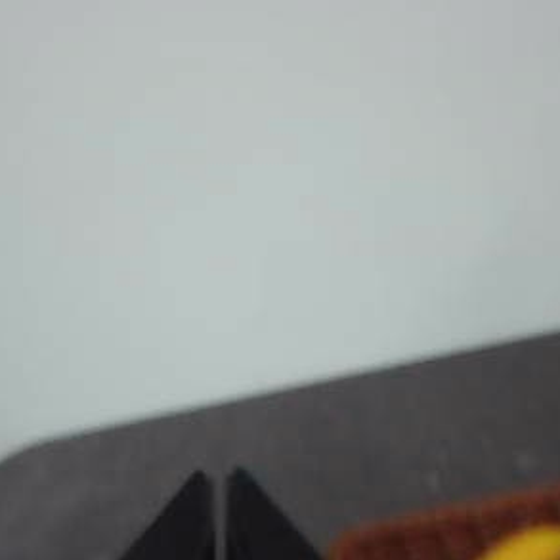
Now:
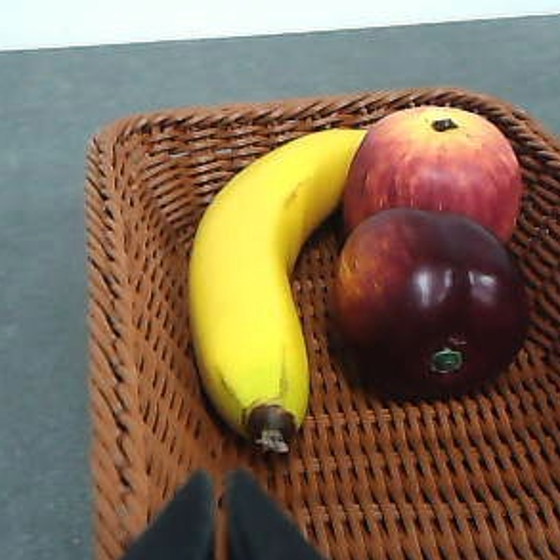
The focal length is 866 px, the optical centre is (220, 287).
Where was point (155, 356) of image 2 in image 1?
out of view
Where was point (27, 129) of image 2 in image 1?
hidden
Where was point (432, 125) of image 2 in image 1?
out of view
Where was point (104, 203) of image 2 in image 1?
out of view
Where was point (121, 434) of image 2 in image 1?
out of view
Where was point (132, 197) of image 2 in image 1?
out of view
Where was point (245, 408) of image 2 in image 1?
out of view
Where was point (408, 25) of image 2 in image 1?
out of view
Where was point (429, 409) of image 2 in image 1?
out of view
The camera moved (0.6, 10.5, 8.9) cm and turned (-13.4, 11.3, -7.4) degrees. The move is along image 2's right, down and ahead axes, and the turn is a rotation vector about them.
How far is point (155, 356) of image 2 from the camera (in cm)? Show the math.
Match in image 1: out of view, so can't triangulate
Depth ≈ 27.8 cm
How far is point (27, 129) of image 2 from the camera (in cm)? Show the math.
Match in image 1: hidden, so can't triangulate
Depth ≈ 57.9 cm
